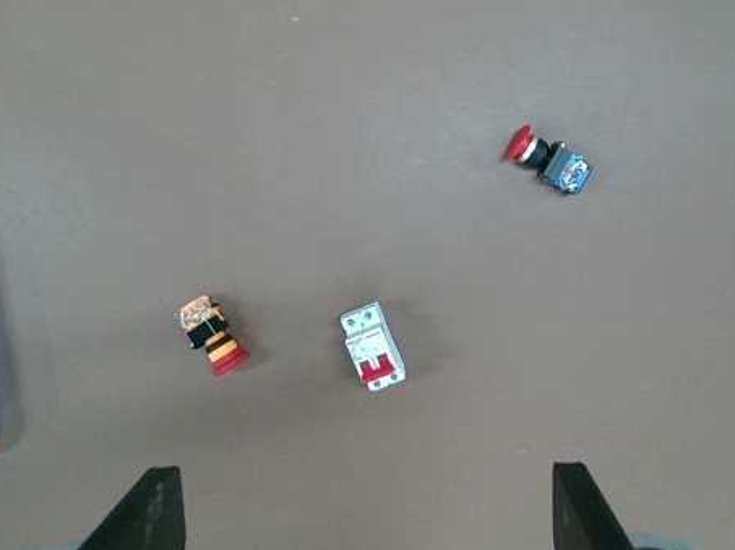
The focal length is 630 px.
How far forward must the end effector still travel before its fingertips draw even with the white circuit breaker?
A) 15.9 inches
B) 3.8 inches
C) 7.7 inches
A
